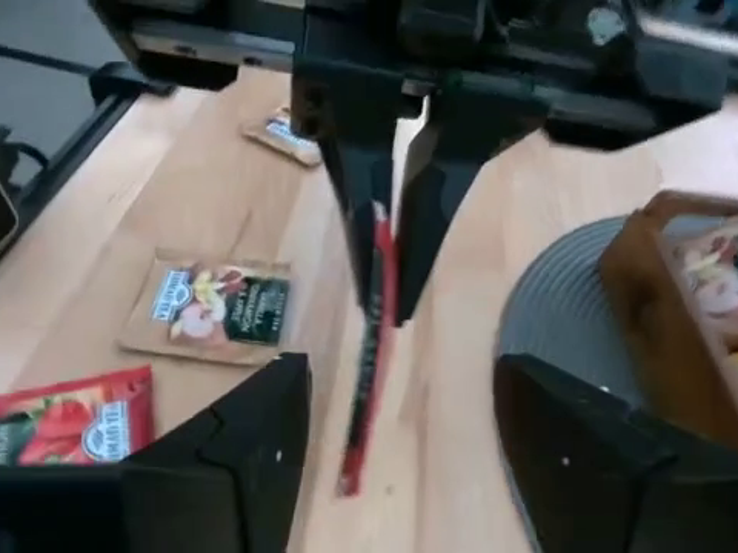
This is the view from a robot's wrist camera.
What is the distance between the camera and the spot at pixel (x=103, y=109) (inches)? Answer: 13.6
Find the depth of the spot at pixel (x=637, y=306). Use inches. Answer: 11.3
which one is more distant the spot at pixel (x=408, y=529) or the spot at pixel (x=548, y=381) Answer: spot at pixel (x=408, y=529)
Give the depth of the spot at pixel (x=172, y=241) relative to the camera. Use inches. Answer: 11.1
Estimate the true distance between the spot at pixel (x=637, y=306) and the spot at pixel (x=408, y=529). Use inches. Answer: 7.2
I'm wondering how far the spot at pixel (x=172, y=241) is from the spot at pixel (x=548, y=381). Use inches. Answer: 9.6
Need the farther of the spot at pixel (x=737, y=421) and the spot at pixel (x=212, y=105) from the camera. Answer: spot at pixel (x=212, y=105)
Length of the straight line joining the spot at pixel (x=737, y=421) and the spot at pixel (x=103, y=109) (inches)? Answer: 16.2
